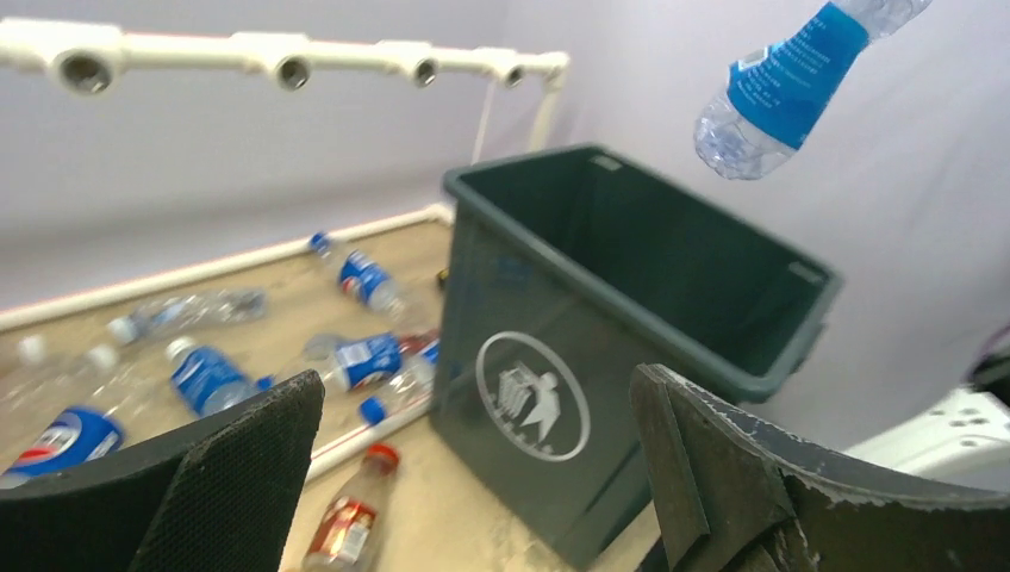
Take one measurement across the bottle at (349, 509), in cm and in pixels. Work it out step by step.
Real size ≈ 5.5 cm
Edges: (331, 501), (381, 525)
Apparent size = sqrt((381 - 331)^2 + (525 - 501)^2) = 55 px
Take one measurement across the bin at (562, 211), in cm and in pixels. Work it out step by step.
Real size ≈ 40.7 cm
Edges: (451, 447), (695, 196)
Apparent size = sqrt((695 - 451)^2 + (447 - 196)^2) = 350 px
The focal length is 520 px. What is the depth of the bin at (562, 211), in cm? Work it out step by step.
Depth = focal length * real size / apparent size = 520 * 40.7 / 350 = 60.5 cm
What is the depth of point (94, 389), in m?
0.559
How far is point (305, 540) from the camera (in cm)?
51.1
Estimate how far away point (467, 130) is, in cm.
103.1
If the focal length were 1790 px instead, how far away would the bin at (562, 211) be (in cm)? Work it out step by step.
Depth = focal length * real size / apparent size = 1790 * 40.7 / 350 = 208.2 cm
